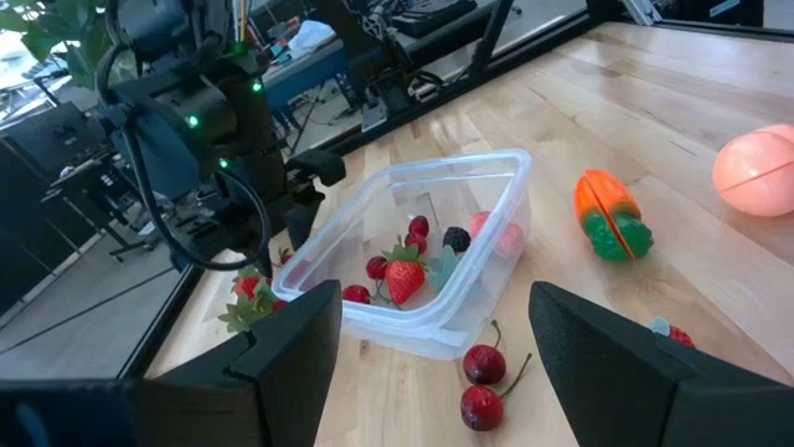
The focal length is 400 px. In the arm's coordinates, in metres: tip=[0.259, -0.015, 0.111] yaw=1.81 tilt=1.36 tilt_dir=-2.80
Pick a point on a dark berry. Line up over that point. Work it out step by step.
Dark berry: at (458, 239)
Spot straight below the gripper: below the picture
Offset right in the picture ≈ -0.016 m
Offset up in the picture ≈ 0.180 m
Picture right, in the arm's axes = (cos(yaw), sin(yaw)) = (cos(1.81), sin(1.81)) = (-0.237, 0.972)
Picture up, in the arm's axes = (-sin(yaw), cos(yaw)) = (-0.972, -0.237)
Move = offset right × picture right + offset up × picture up = -0.016 × (-0.237, 0.972) + 0.180 × (-0.972, -0.237) = (-0.171, -0.058) m
New position = tip + move = (0.259, -0.015) + (-0.171, -0.058) = (0.088, -0.073) m
Distance to move = √((-0.171)² + (-0.058)²) = 0.181 m
Lined up to begin with (within 0.02 m)? 0.181 ≥ 0.02, so no
